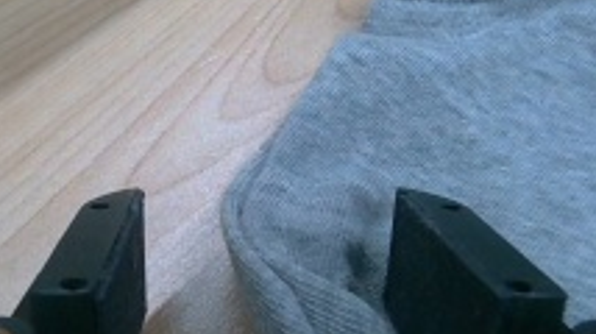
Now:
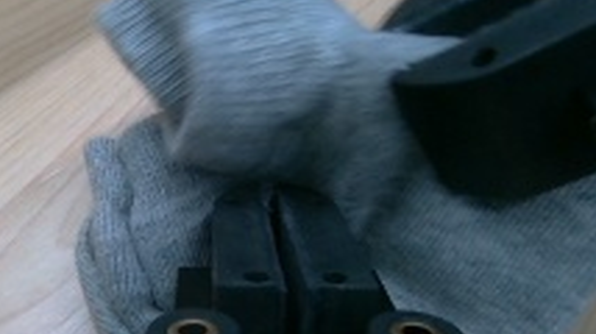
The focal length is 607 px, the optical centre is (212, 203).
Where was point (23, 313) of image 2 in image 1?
[196, 175]
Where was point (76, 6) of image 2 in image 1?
out of view
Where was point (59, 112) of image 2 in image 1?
[207, 9]
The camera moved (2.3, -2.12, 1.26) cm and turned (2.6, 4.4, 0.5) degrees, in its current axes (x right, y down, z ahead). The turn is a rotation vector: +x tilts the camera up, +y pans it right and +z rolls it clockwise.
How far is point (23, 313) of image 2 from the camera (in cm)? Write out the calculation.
Same point in image 1: (196, 175)
Lens distortion: small
With the camera's turn undone = (196, 175) rotated by (-2.6, -4.4, -0.5) degrees = (149, 203)
Disparity in x = 149 - 23 = 126 px
Pixels from centre = 149 - 212 = -63 px
Depth = (focal length * move right - pixels from centre * move ahead) / disparity = (607 * 2.3 - (-63) * 1.26) / 126 = (1396.1 - (-79.38)) / 126 = 1475.48 / 126 = 11.7 cm
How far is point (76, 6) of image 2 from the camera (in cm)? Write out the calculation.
Same point in image 1: out of view, so can't triangulate
Depth by eye: about 16.9 cm
